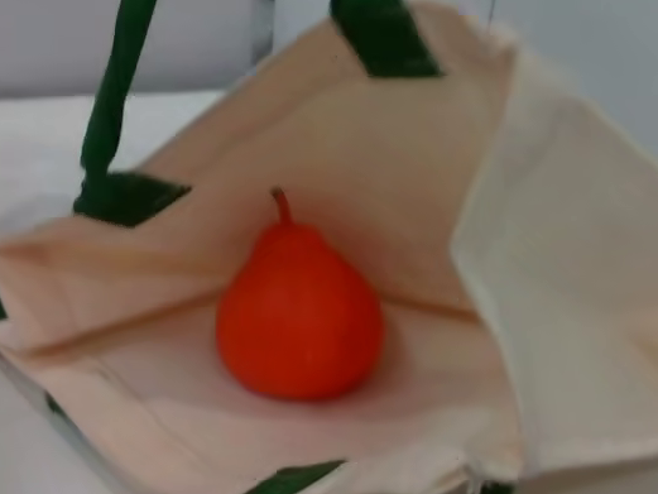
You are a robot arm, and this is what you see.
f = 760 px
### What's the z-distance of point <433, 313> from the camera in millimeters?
458 mm

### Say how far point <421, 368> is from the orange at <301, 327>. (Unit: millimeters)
85 mm

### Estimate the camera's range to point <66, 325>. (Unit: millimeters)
400 mm

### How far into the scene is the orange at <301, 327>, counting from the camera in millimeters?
364 mm

